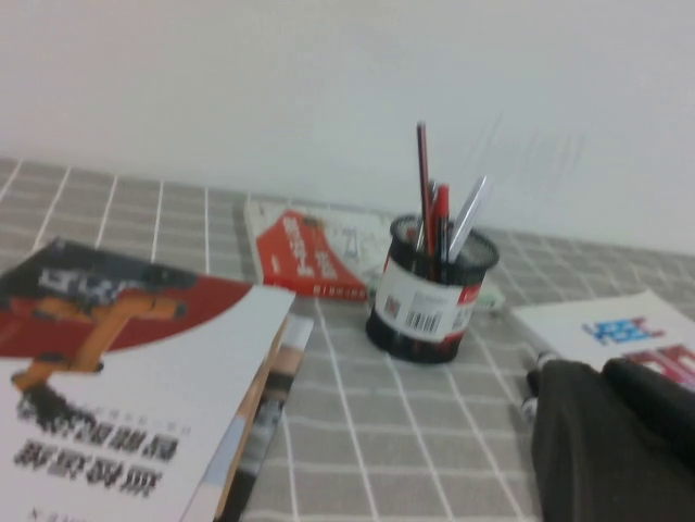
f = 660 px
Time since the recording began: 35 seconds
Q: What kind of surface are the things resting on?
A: They are on a flat gray surface marked with a grid of light lines.
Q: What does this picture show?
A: A black mesh cup of pens stands among printed booklets and papers on a gray surface with a grid of light lines, with a dark gripper part at the lower right.
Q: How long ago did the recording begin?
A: 35 seconds ago
Q: distance from camera to the spot at (283, 249)?
A: 644 millimeters
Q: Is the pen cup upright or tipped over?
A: Upright
Q: Could you estimate how far the pen near (422, 162) is from the camera?
A: 536 millimeters
Q: Which of these is closer to the viewer: the holder near (427, 301) or the spot at (355, 482)?
A: The spot at (355, 482)
